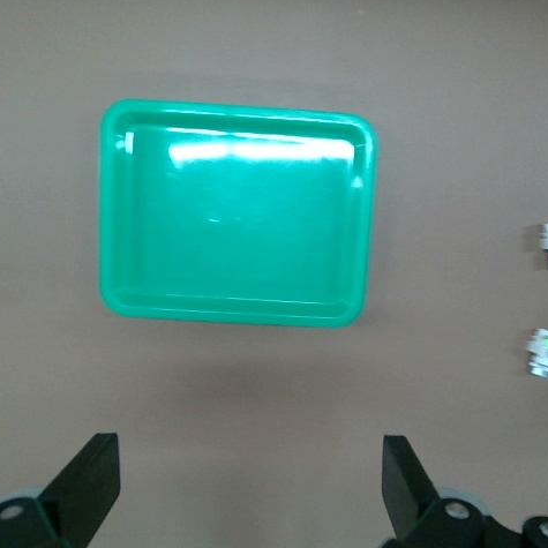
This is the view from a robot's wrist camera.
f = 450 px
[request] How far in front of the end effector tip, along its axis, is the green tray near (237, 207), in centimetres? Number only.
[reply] 42.3
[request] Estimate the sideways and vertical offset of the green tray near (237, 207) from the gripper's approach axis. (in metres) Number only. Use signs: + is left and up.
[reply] (0.046, 0.114)
